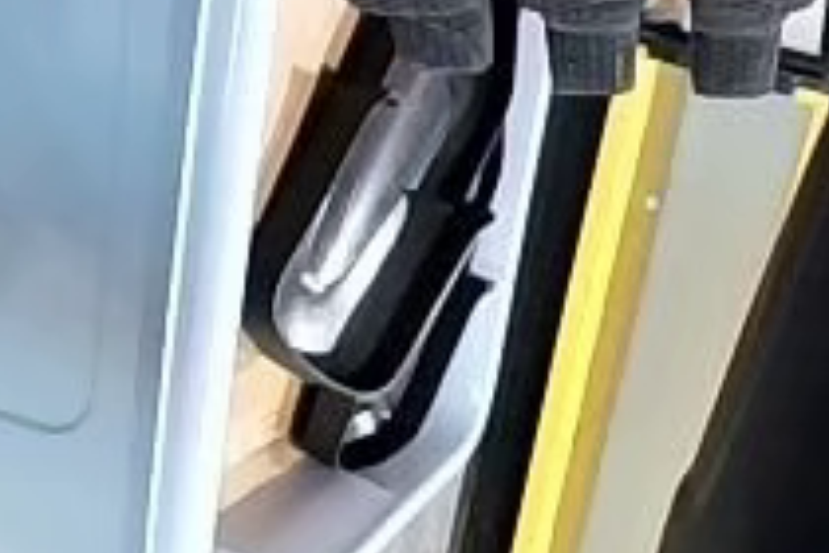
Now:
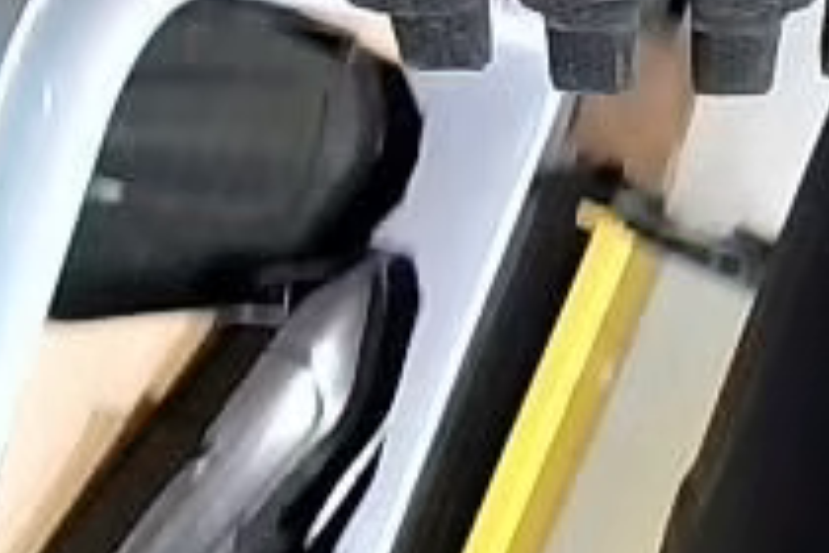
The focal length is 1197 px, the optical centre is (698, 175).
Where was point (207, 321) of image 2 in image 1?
[360, 9]
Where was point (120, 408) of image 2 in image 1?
[310, 72]
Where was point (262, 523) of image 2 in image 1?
[426, 193]
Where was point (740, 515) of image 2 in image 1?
on the gripper
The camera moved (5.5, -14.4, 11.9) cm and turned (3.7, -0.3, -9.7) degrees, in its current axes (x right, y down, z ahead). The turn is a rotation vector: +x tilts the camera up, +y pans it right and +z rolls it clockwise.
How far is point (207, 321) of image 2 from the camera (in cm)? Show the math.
Same point in image 1: (360, 9)
Lens distortion: small
Without the rotation = (360, 9) rotated by (-3.7, 0.3, 9.7) degrees = (395, 34)
Shift in y = 34 - 321 = -287 px
Pixels from centre = 34 - 175 = -141 px
Depth = (focal length * move down - pixels from centre * move ahead) / shift = (1197 * (-14.4) - (-141) * 11.9) / (-287) = (-17236.8 - (-1677.9)) / (-287) = -15558.9 / (-287) = 54.2 cm
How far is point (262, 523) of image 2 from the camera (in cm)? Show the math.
Same point in image 1: (426, 193)
Lens distortion: small
Without the rotation = (426, 193) rotated by (-3.7, 0.3, 9.7) degrees = (426, 224)
Shift in y = 224 - 523 = -299 px
Pixels from centre = 224 - 175 = 49 px
Depth = (focal length * move down - pixels from centre * move ahead) / shift = (1197 * (-14.4) - 49 * 11.9) / (-299) = (-17236.8 - 583.1) / (-299) = -17819.9 / (-299) = 59.6 cm
